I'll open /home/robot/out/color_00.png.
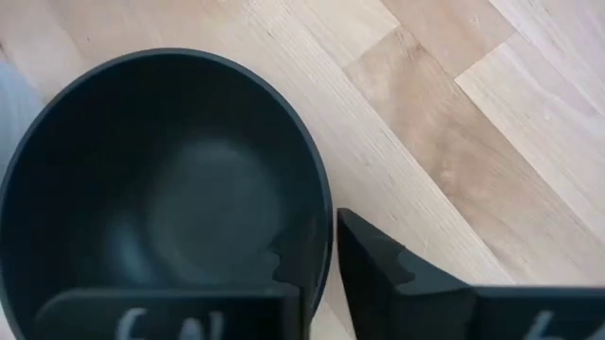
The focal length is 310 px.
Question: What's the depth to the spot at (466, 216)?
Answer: approximately 6.7 inches

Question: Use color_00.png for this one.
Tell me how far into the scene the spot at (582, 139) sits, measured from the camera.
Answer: approximately 6.5 inches

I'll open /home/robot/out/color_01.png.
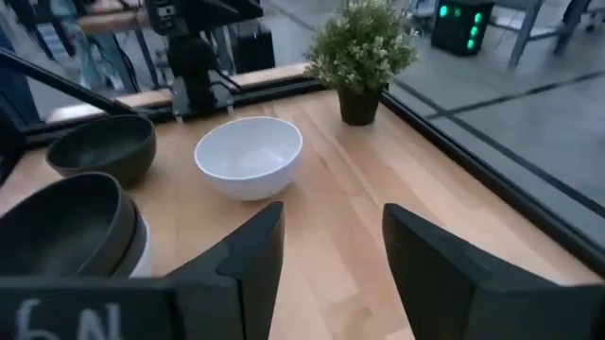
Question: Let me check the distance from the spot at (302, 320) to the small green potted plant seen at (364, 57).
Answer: approximately 15.0 inches

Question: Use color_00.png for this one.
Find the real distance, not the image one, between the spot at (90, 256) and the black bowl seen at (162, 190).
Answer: approximately 1.8 inches

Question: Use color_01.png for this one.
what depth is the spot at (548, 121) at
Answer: approximately 81.8 inches

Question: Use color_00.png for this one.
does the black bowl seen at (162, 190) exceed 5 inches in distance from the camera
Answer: yes

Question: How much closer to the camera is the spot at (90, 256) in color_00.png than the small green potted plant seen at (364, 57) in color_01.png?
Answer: 12.9 inches

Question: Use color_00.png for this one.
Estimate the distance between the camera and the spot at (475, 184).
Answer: approximately 6.8 inches

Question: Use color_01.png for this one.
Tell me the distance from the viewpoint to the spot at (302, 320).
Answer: approximately 12.1 inches

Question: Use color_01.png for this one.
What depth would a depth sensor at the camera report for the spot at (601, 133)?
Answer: approximately 76.2 inches

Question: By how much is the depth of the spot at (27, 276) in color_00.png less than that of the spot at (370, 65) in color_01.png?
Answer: 14.1 inches

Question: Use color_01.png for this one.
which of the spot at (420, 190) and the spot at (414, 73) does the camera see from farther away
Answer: the spot at (414, 73)

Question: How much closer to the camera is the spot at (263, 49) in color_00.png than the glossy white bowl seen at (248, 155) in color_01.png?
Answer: 12.1 inches

